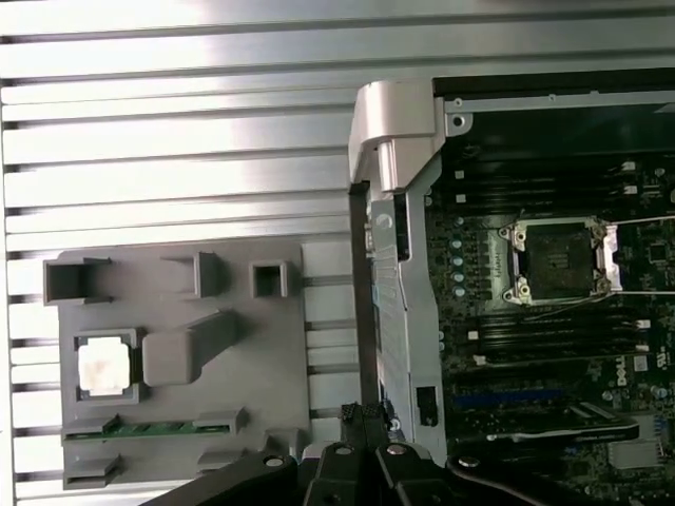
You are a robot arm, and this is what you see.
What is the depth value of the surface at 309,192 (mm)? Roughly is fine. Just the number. 383
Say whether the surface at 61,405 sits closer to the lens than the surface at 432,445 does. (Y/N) N
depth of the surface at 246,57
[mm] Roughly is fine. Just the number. 386
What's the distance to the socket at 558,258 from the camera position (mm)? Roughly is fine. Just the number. 364
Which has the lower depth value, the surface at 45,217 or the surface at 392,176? surface at 392,176
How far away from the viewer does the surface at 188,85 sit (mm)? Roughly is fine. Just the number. 384
